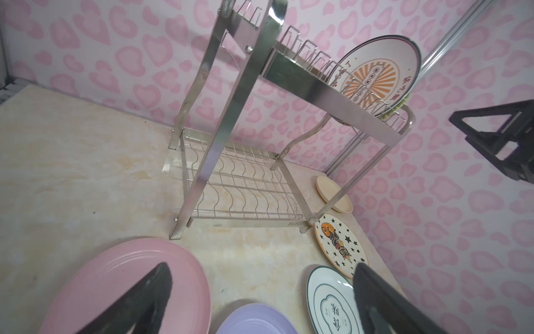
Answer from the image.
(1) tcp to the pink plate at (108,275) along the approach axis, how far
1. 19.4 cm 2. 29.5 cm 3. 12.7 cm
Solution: 3
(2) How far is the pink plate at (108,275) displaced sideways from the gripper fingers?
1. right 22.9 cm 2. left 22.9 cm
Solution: 2
